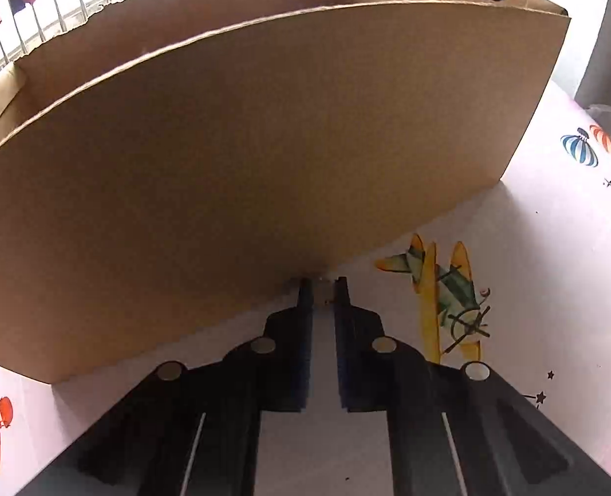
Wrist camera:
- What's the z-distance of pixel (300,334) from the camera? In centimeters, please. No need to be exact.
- About 9 cm.
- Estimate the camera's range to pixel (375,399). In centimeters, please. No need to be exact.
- 7 cm or so.
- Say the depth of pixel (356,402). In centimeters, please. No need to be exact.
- About 7 cm from the camera.
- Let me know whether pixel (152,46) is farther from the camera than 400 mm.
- No.
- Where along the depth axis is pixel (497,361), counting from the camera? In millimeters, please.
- About 97 mm from the camera.
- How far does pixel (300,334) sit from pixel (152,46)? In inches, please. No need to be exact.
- Estimated: 9 in.
